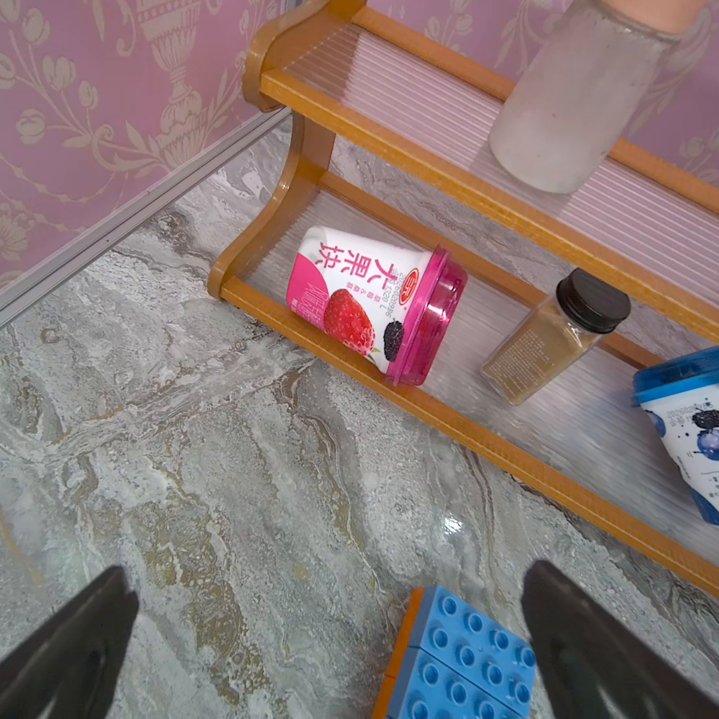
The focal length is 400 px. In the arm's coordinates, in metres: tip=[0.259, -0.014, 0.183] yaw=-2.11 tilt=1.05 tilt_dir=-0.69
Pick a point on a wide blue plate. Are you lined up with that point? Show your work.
Wide blue plate: at (464, 665)
Spot straight below the gripper: (257, 607)
Error right in the picture ≈ 0.104 m
Error up in the picture ≈ -0.026 m
Picture right, in the arm's axes = (cos(yaw), sin(yaw)) = (cos(-2.11), sin(-2.11)) = (-0.513, -0.858)
Picture up, in the arm's axes = (-sin(yaw), cos(yaw)) = (0.858, -0.513)
Move = error right · picture right + error up · picture up = 0.104 · (-0.513, -0.858) + (-0.026) · (0.858, -0.513) = (-0.076, -0.076) m
New position = tip + move = (0.259, -0.014) + (-0.076, -0.076) = (0.183, -0.090) m
Length of the move = √((-0.076)² + (-0.076)²) = 0.107 m
Lined up (within 0.02 m)? 0.107 ≥ 0.02, so no
